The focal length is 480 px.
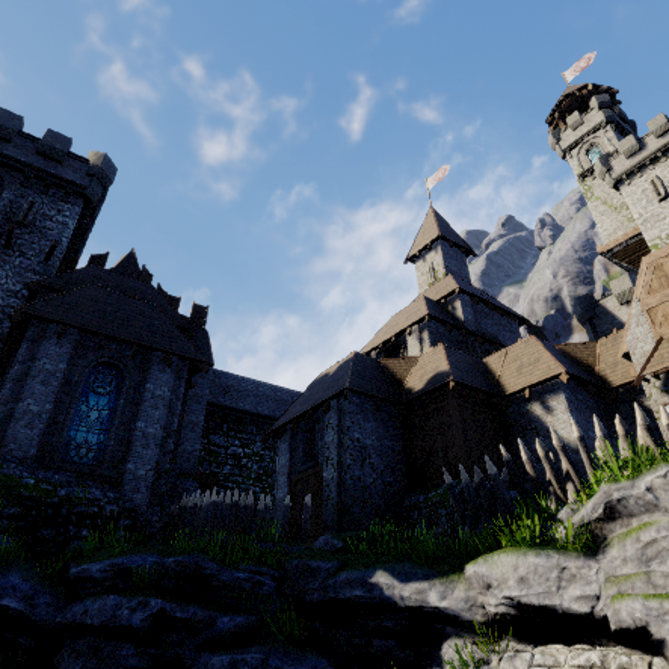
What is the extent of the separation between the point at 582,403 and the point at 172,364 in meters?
16.5

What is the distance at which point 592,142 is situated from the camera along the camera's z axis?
47937 millimetres

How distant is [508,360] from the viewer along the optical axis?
23.1 meters

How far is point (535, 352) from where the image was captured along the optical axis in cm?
2173

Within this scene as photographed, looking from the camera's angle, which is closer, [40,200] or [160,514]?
[160,514]

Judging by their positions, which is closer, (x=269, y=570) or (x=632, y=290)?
(x=269, y=570)

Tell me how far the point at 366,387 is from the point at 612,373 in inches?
411

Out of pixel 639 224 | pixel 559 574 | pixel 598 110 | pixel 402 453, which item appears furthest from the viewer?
pixel 598 110

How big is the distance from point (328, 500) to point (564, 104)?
2212 inches

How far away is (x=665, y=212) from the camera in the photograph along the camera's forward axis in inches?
1486

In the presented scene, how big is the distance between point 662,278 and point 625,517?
11.6 metres

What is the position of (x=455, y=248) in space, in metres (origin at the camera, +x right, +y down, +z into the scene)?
(9.77, -7.11, 38.63)

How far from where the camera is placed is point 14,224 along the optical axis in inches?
940

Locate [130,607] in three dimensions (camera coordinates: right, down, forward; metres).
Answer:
(-4.63, 6.11, 11.66)

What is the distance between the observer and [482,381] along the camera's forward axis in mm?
21642

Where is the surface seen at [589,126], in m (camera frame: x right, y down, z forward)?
(26.46, -21.72, 48.23)

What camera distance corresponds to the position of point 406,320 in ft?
94.3

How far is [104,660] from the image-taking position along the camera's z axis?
457 inches

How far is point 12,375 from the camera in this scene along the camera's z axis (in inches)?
648

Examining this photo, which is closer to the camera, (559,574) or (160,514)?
(559,574)

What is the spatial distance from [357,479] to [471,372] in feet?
23.4

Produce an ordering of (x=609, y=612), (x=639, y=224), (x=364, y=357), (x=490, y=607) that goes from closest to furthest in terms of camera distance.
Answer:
(x=609, y=612)
(x=490, y=607)
(x=364, y=357)
(x=639, y=224)

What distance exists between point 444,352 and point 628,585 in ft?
46.8
